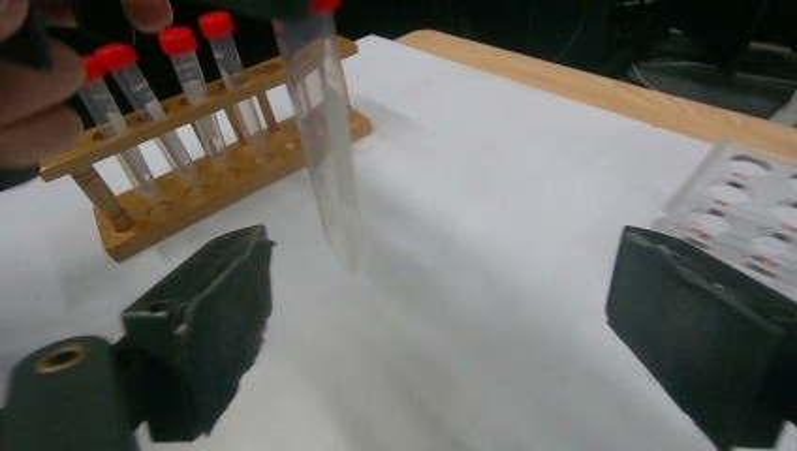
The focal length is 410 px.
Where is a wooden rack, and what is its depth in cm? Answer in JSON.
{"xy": [136, 222], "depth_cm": 31.7}
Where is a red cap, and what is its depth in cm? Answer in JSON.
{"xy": [117, 55], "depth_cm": 25.4}
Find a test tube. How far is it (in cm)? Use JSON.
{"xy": [94, 94], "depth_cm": 26.1}
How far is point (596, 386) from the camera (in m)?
0.200
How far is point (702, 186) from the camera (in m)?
0.190
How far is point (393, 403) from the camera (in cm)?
20.7
